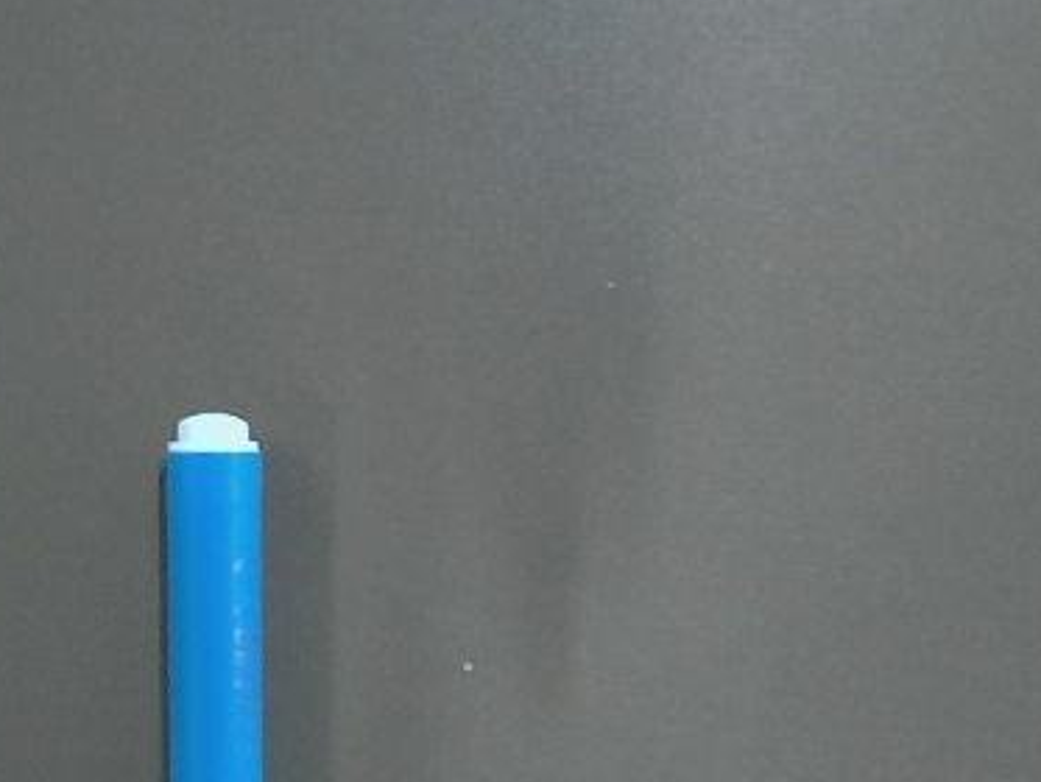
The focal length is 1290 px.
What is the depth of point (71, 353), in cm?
22.5
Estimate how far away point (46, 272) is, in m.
0.225
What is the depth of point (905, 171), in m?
0.225
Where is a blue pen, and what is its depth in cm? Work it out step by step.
Pixel: (216, 462)
Endpoints: (171, 766), (263, 764)
Span in the image = √((263 - 171)² + (766 - 764)²) = 92 px
Real span ≈ 1.5 cm
Distance = focal length × real span / span in the image = 1290 × 1.5 / 92 = 21.0 cm
